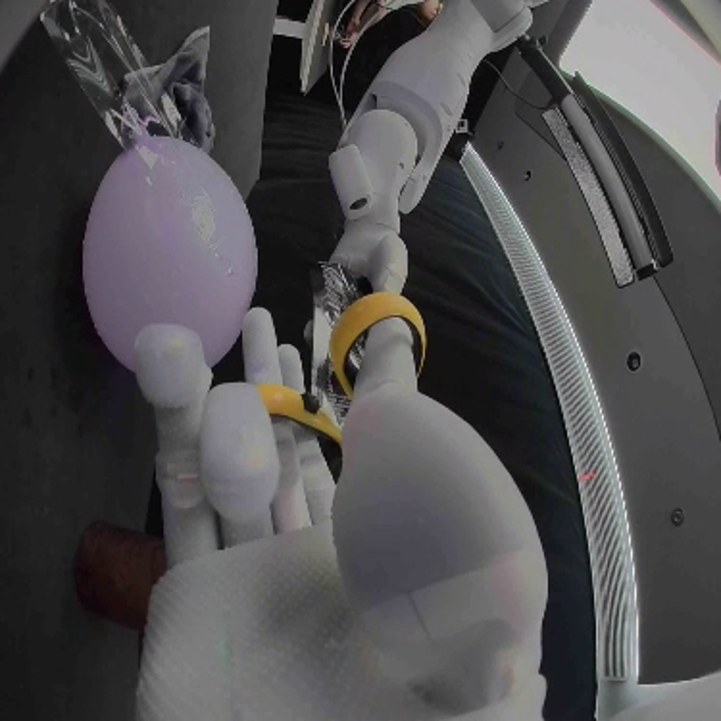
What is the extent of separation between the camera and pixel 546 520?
889 millimetres

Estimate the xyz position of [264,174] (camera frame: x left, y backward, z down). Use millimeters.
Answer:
(528, -1275, -844)

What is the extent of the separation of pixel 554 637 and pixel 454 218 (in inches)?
81.88

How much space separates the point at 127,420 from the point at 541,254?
204.5cm

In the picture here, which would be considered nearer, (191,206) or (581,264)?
(191,206)

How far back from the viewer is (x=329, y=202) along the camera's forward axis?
129.6cm

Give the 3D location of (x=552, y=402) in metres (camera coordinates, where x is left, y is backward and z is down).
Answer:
(-1.095, -1.231, 0.165)

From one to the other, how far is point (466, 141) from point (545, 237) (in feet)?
5.299

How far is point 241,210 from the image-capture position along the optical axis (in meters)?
0.193

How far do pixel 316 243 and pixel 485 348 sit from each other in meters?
0.895

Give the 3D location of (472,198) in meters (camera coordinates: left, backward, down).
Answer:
(-0.997, -2.096, -1.196)

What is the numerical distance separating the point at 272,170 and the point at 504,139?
6.681 feet

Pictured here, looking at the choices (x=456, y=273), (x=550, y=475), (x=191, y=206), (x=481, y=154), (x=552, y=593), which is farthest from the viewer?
(x=481, y=154)

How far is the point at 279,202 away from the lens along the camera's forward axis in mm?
1179

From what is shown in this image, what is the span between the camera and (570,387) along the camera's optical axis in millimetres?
1172

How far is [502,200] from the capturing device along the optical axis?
1.860 meters

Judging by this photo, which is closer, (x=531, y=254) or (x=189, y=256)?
(x=189, y=256)

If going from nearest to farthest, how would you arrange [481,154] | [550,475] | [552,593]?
[552,593] < [550,475] < [481,154]

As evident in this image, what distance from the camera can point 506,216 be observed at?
71.03 inches

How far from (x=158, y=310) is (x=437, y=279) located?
131.3 centimetres

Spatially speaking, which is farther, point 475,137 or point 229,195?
point 475,137

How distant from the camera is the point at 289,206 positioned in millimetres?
1181

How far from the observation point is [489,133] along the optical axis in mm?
2089
